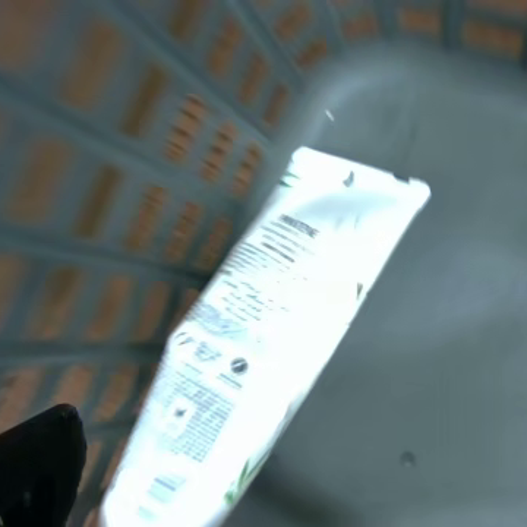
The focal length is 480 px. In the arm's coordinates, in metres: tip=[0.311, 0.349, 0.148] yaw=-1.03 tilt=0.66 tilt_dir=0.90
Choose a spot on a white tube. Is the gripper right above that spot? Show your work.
White tube: pixel (256, 337)
Where the gripper would land: (399, 381)
Error right in the picture ≈ -0.054 m
Error up in the picture ≈ 0.019 m
Picture right, in the arm's axes = (cos(yaw), sin(yaw)) = (cos(-1.03), sin(-1.03)) = (0.515, -0.857)
Picture up, in the arm's axes = (-sin(yaw), cos(yaw)) = (0.857, 0.515)
Move = error right × picture right + error up × picture up = -0.054 × (0.515, -0.857) + 0.019 × (0.857, 0.515) = (-0.012, 0.056) m
Target = tip + move = (0.311, 0.349) + (-0.012, 0.056) = (0.299, 0.405) m
Distance to move = √((-0.012)² + 0.056²) = 0.057 m
Lined up (within 0.02 m)? 0.057 ≥ 0.02, so no
